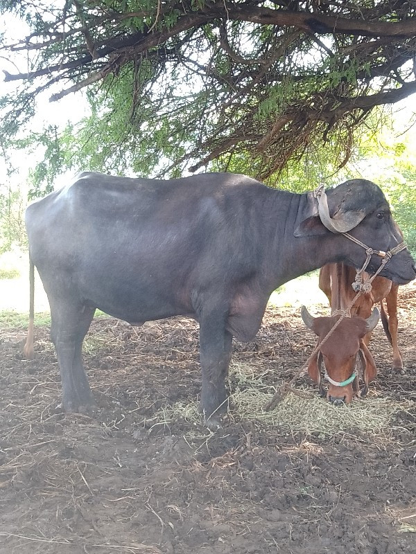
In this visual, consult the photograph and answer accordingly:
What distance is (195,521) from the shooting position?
11.1 ft

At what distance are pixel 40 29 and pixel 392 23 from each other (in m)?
3.27

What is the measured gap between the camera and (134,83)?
19.1 ft

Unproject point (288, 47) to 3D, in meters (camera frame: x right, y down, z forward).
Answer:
(0.90, -2.57, 6.05)

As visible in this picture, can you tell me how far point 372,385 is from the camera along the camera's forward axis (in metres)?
6.07

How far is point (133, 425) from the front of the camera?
4953 mm

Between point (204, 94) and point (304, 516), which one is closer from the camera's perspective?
point (304, 516)

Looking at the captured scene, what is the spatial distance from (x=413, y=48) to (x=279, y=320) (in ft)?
16.4

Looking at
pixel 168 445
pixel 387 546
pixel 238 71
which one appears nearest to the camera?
pixel 387 546

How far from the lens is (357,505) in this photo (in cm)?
362

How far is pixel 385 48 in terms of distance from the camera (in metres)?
5.93

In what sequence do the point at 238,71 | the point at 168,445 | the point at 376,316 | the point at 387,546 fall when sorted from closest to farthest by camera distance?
the point at 387,546 < the point at 168,445 < the point at 376,316 < the point at 238,71

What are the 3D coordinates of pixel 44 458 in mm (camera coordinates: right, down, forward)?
(-1238, 1380, 4102)

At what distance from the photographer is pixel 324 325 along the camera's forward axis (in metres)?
5.18

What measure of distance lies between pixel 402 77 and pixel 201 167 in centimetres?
290

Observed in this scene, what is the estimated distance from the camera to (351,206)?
4.56 m

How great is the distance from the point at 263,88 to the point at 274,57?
2.47 feet

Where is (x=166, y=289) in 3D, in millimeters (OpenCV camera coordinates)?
(-386, 112, 4973)

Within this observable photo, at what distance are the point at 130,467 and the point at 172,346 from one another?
11.2 feet

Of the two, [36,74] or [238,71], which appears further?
[238,71]

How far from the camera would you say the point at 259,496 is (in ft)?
12.2

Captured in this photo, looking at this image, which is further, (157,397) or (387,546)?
(157,397)

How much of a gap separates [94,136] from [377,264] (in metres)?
4.20
